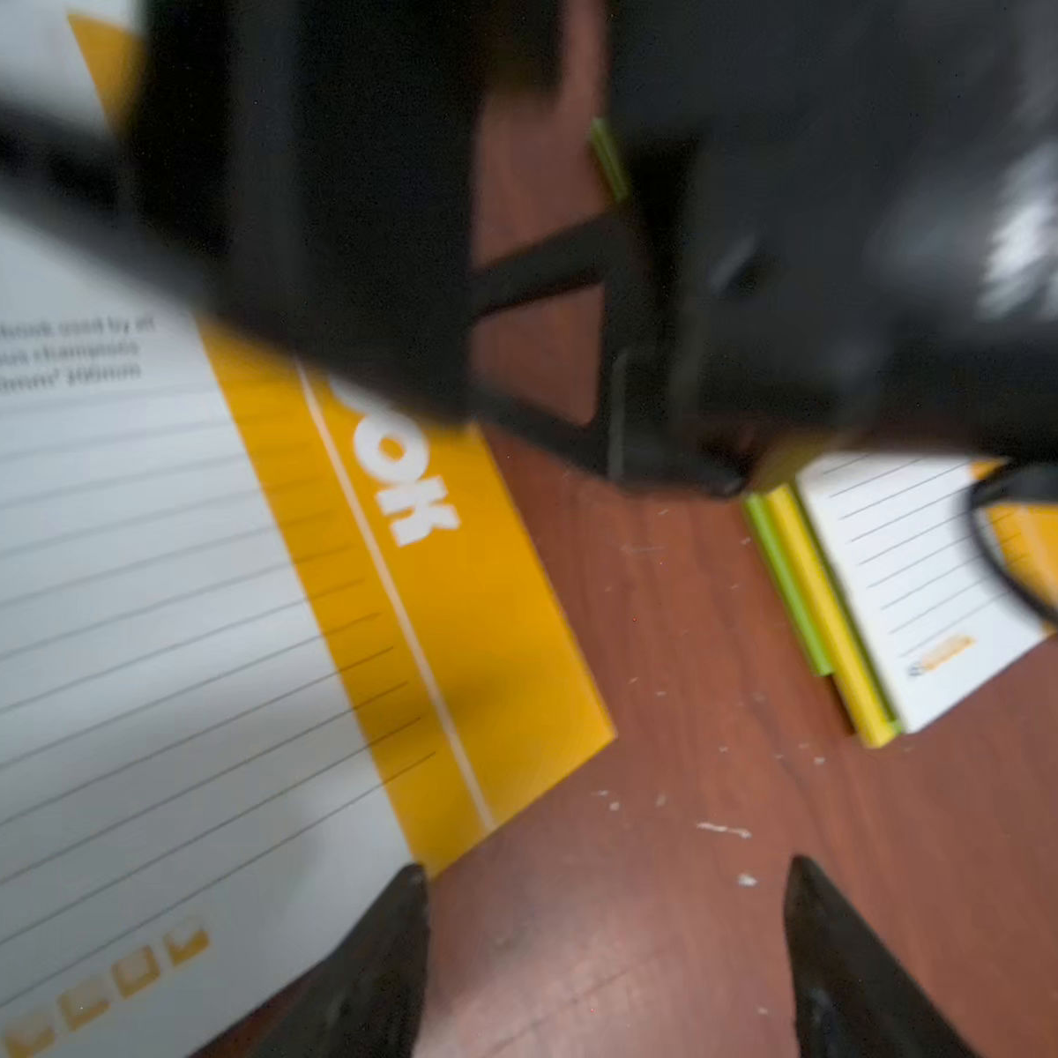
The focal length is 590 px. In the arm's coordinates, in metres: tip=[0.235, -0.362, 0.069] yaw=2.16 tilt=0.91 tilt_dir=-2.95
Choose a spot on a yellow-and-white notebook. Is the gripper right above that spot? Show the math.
Yellow-and-white notebook: at (182, 666)
Where the gripper would land: (504, 843)
Offset right in the picture: about -0.073 m
Offset up in the picture: about 0.035 m
Picture right, in the arm's axes = (cos(yaw), sin(yaw)) = (cos(2.16), sin(2.16)) = (-0.556, 0.831)
Picture up, in the arm's axes = (-sin(yaw), cos(yaw)) = (-0.831, -0.556)
Move = offset right * picture right + offset up * picture up = -0.073 * (-0.556, 0.831) + 0.035 * (-0.831, -0.556) = (0.012, -0.080) m
New position = tip + move = (0.235, -0.362) + (0.012, -0.080) = (0.247, -0.442) m
Distance to move = sqrt(0.012^2 + (-0.080)^2) = 0.081 m
Lined up (within 0.02 m)? 0.081 >= 0.02, so no
